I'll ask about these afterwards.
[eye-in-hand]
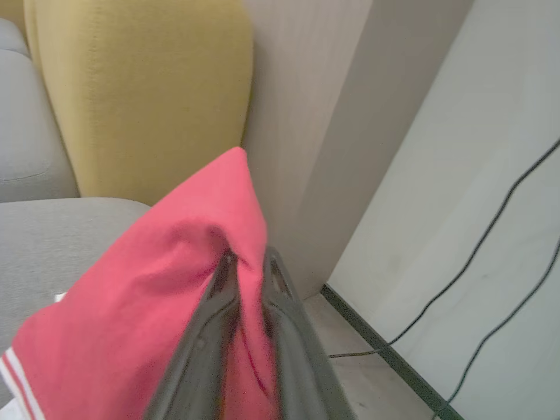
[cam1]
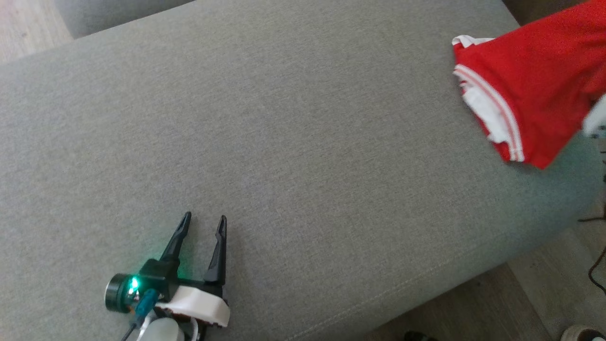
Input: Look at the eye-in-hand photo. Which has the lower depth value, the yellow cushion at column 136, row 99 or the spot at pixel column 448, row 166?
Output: yellow cushion at column 136, row 99
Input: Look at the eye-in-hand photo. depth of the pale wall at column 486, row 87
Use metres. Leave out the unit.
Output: 0.541
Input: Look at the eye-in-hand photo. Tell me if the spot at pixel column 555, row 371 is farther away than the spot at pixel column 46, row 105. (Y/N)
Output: N
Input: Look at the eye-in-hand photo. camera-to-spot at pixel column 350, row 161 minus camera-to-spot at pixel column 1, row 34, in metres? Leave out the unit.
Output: -0.704
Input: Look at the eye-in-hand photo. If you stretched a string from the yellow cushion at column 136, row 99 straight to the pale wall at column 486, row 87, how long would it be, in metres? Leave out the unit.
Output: 0.586
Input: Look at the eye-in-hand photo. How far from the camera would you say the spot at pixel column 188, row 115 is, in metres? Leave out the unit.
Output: 0.500
